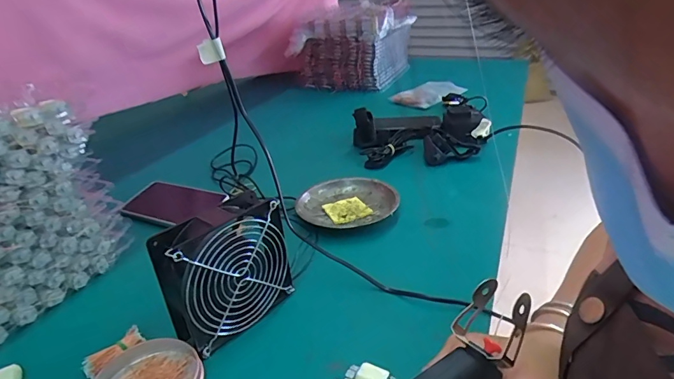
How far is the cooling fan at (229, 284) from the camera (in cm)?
42.3
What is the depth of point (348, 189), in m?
0.618
